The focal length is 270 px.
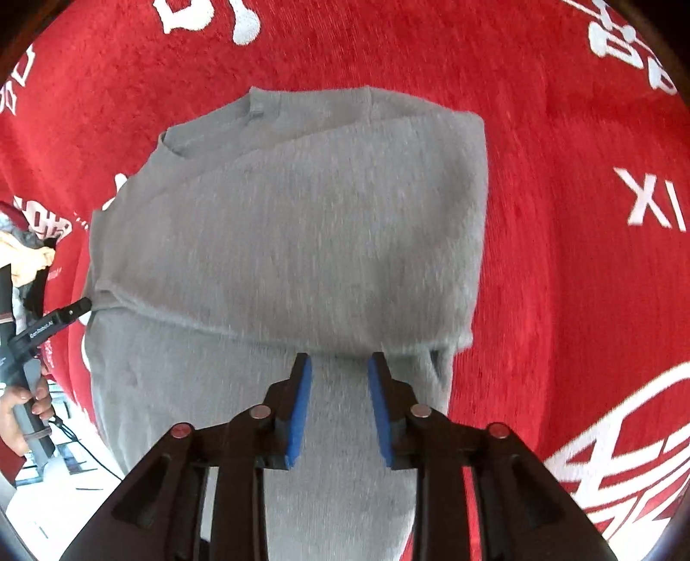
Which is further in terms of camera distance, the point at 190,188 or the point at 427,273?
the point at 190,188

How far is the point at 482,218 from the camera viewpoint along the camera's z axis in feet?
0.384

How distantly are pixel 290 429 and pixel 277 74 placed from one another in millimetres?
249

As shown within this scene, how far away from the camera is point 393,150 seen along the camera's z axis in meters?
0.130

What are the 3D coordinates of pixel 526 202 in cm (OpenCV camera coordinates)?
(11.9, -5.8, 13.1)

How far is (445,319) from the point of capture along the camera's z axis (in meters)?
0.112

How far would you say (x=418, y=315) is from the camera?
11.7 centimetres

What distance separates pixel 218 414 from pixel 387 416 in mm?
130

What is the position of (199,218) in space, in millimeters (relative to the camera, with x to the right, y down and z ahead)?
(-103, -55, 169)

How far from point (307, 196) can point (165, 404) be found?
0.196 m

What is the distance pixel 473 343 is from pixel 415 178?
0.308 ft

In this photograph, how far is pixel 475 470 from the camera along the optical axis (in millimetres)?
64

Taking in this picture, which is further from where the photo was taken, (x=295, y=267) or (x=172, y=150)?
(x=172, y=150)

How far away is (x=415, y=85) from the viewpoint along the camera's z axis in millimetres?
147

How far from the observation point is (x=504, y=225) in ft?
0.441

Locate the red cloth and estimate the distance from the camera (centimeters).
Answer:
(561, 216), 12.3 centimeters

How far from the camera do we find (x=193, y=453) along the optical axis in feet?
0.201

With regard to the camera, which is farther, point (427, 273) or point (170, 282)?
point (170, 282)
